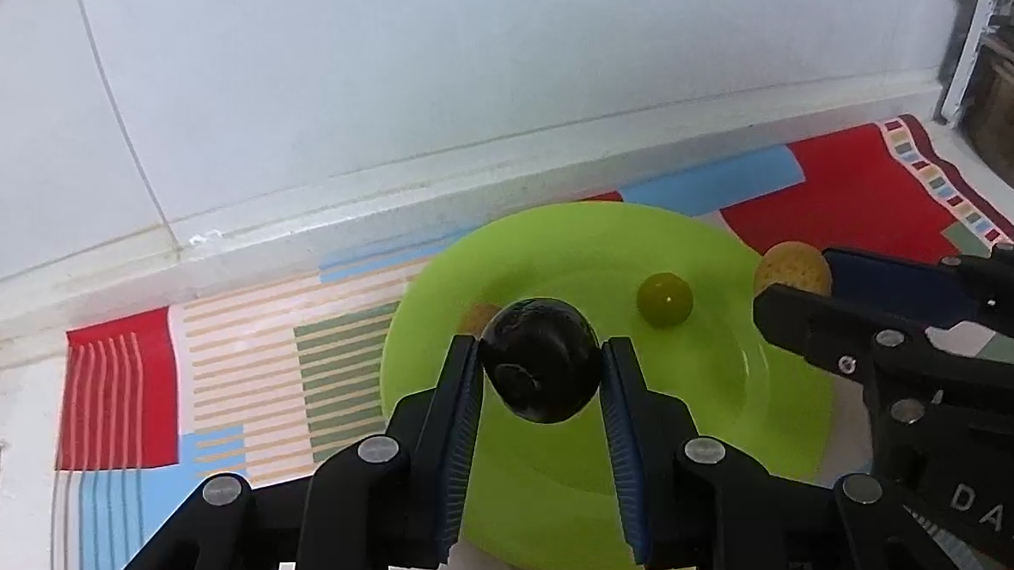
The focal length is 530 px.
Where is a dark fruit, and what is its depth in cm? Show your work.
Location: (539, 354)
Opposite edges: (508, 306), (578, 411)
Size in pixels = √((578 - 508)² + (411 - 306)²) = 126 px
Real size ≈ 2.8 cm
Depth = focal length · real size / size in pixels = 530 · 2.8 / 126 = 11.8 cm
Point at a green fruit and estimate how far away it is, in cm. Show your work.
Location: (663, 300)
Opposite edges: (637, 307), (691, 293)
Size in pixels = √((691 - 637)² + (307 - 293)²) = 56 px
Real size ≈ 2.9 cm
Depth = focal length · real size / size in pixels = 530 · 2.9 / 56 = 27.4 cm
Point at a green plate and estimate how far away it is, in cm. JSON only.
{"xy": [539, 505], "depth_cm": 19.3}
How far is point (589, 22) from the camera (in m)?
0.282
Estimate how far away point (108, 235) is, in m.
0.234
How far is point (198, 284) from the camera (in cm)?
26.1
